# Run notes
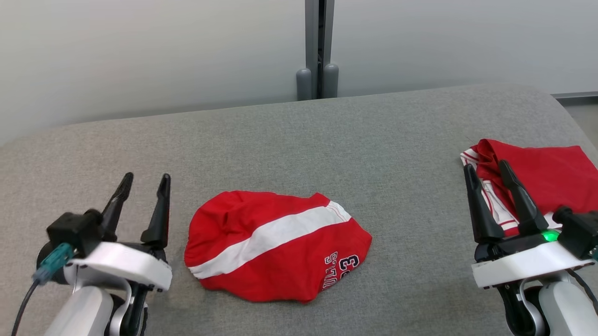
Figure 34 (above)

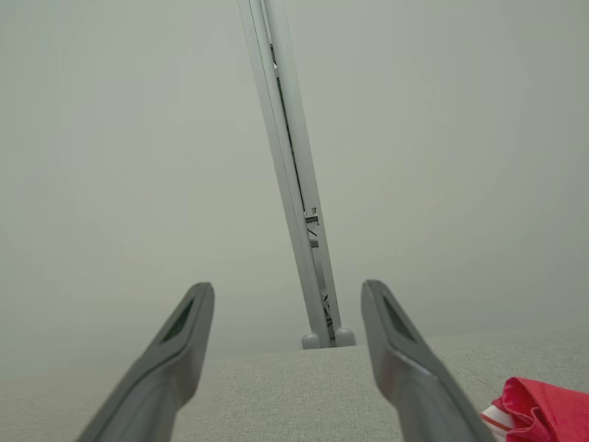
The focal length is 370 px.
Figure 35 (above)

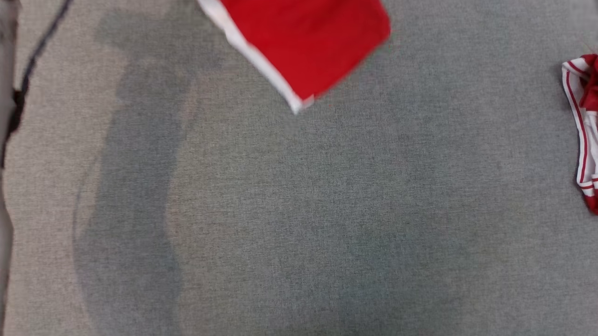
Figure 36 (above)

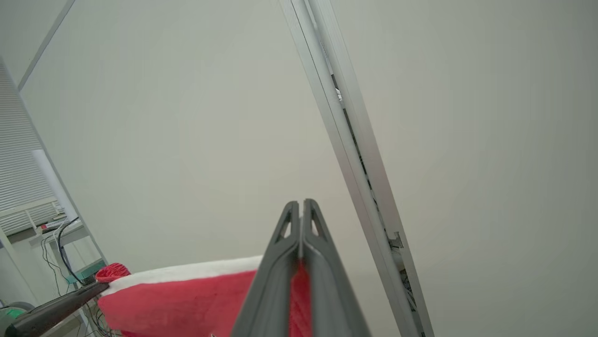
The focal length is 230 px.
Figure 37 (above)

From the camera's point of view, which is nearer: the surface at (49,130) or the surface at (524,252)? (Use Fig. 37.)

The surface at (524,252).

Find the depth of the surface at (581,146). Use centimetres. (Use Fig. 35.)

Approximately 59.0 cm.

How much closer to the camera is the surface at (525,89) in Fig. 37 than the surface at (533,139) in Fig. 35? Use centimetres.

31.1 cm.

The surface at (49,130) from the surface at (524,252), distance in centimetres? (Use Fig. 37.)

Approximately 123.3 cm.

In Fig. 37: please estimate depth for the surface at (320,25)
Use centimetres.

Approximately 35.5 cm.

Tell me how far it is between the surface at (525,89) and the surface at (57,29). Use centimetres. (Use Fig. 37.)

Approximately 100.4 cm.

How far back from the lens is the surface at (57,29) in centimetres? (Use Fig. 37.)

Approximately 56.2 cm.

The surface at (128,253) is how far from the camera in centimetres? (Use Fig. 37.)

Approximately 72.7 cm.

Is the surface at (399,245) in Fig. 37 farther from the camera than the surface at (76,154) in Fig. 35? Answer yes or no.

No.

